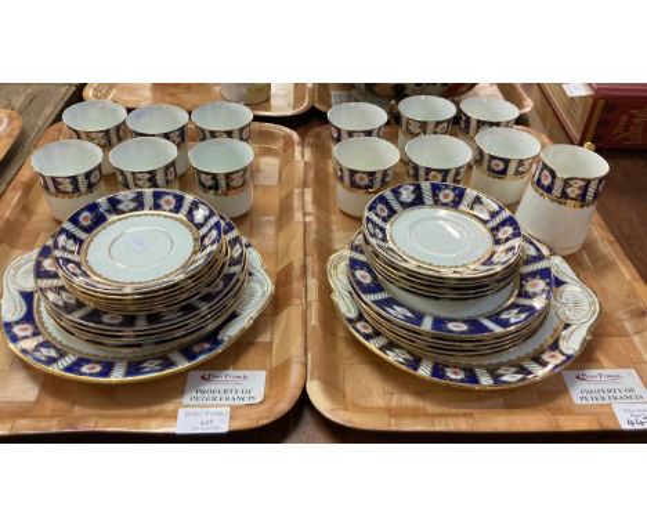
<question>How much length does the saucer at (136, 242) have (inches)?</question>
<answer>5.8 in.</answer>
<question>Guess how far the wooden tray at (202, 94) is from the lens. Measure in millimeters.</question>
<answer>1103 mm.</answer>
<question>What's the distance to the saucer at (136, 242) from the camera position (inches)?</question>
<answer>29.7 in.</answer>
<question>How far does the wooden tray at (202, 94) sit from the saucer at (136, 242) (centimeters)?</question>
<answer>39.8 cm.</answer>
